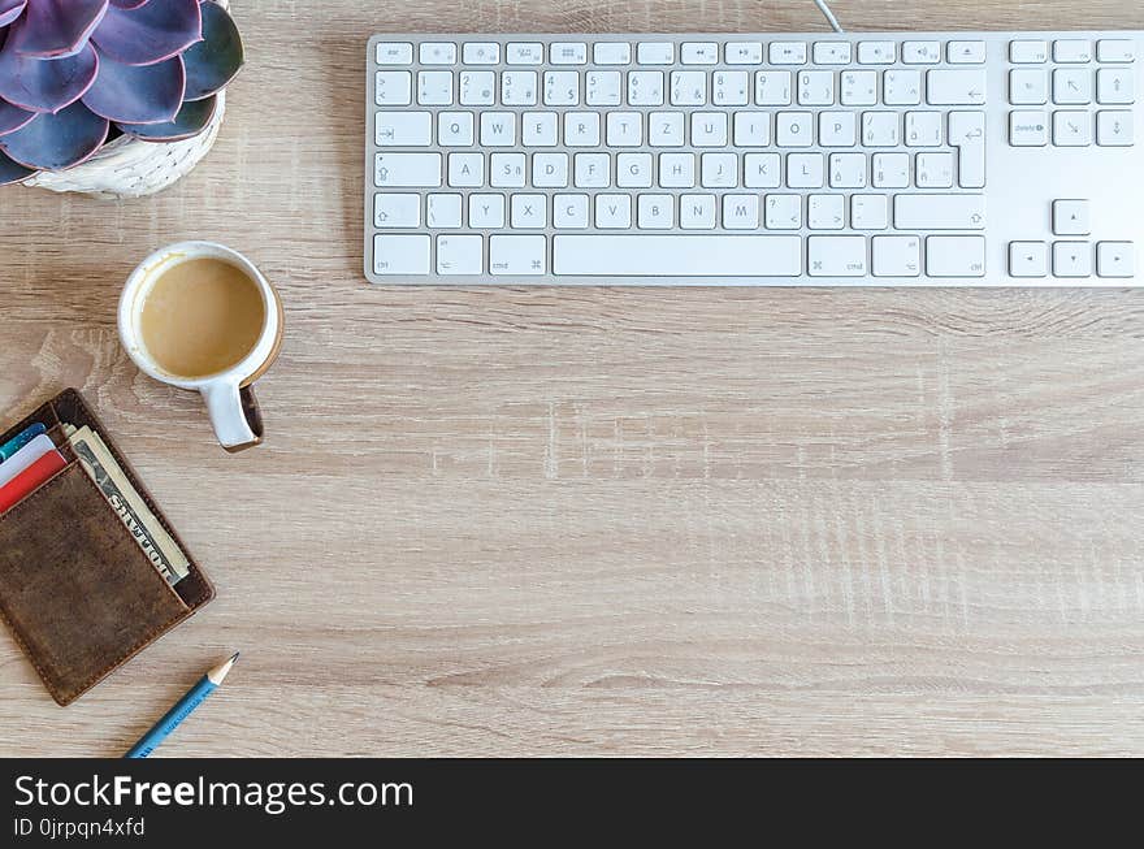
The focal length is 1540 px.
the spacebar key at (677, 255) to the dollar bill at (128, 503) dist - 10.7 inches
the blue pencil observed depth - 26.9 inches
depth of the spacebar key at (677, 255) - 27.3 inches
